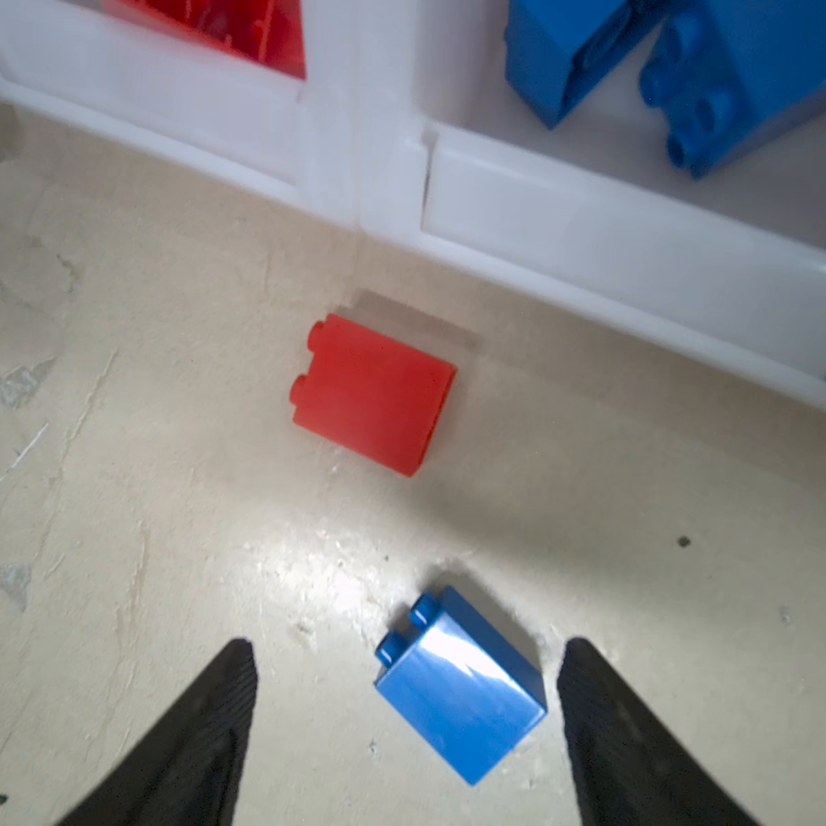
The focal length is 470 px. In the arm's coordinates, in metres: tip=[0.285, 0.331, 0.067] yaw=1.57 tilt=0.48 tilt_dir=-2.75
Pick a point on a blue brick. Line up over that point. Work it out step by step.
Blue brick: at (464, 686)
Where the gripper would land: (434, 580)
Error right in the image: about 0.009 m
Error up in the image: about -0.023 m
Image right, in the arm's axes = (cos(yaw), sin(yaw)) = (cos(1.57), sin(1.57)) = (0.001, 1.000)
Image up, in the arm's axes = (-sin(yaw), cos(yaw)) = (-1.000, 0.001)
Move = error right * image right + error up * image up = 0.009 * (0.001, 1.000) + (-0.023) * (-1.000, 0.001) = (0.023, 0.009) m
New position = tip + move = (0.285, 0.331) + (0.023, 0.009) = (0.308, 0.340) m
Distance to move = sqrt(0.023^2 + 0.009^2) = 0.025 m
Lined up before the move (within 0.02 m)? 0.025 >= 0.02, so no
